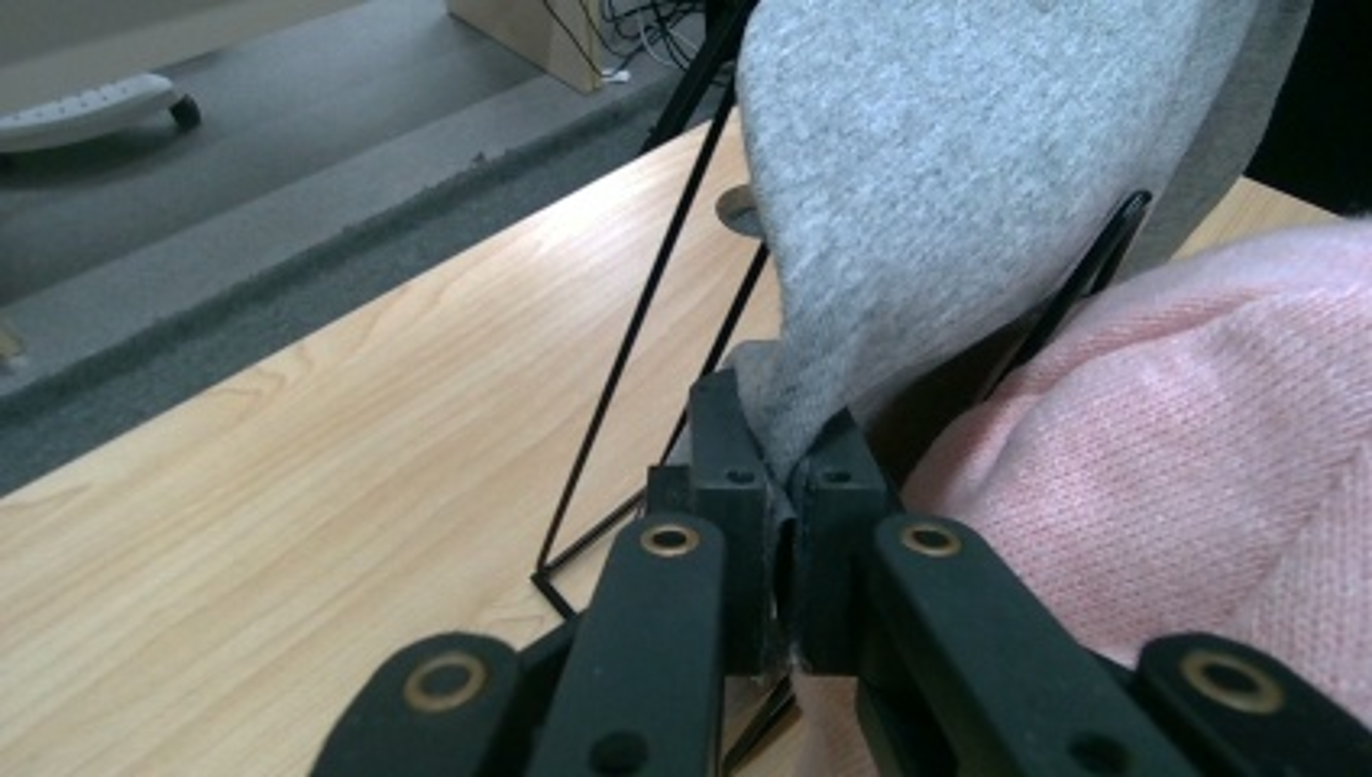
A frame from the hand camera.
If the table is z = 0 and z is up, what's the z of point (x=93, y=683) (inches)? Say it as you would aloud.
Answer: zero inches
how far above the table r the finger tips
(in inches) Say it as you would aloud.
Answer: six inches
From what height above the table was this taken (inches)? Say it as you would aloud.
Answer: ten inches
